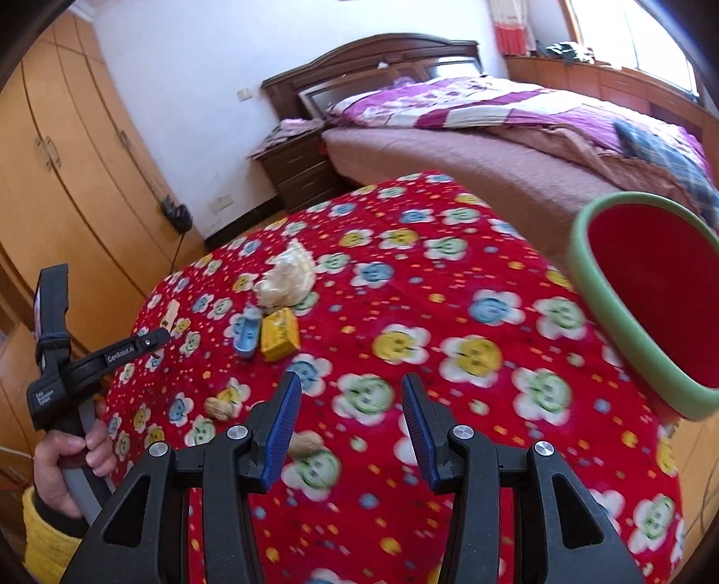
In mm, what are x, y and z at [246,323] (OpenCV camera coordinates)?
(-103, 15, 251)

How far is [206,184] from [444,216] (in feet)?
6.328

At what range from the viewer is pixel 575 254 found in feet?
0.525

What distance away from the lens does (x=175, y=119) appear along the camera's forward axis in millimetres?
1256

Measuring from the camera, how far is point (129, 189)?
0.908 m

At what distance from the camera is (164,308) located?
14.70 inches

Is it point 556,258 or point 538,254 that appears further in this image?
point 556,258

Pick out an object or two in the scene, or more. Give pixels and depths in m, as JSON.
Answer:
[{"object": "nightstand", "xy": [297, 166], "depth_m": 1.544}, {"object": "bed", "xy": [517, 135], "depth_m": 0.610}]

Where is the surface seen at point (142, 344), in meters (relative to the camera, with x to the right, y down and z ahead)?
(-0.174, 0.030, 0.179)

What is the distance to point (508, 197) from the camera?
55.5 centimetres

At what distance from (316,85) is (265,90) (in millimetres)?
357

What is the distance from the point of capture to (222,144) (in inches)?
59.79

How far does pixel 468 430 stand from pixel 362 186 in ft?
4.950

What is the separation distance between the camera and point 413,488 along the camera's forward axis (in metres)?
0.123

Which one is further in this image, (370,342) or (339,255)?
(339,255)

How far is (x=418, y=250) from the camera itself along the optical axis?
0.256 m

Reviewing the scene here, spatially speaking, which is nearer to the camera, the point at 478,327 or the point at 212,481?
the point at 212,481

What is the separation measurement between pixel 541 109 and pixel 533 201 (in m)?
0.758
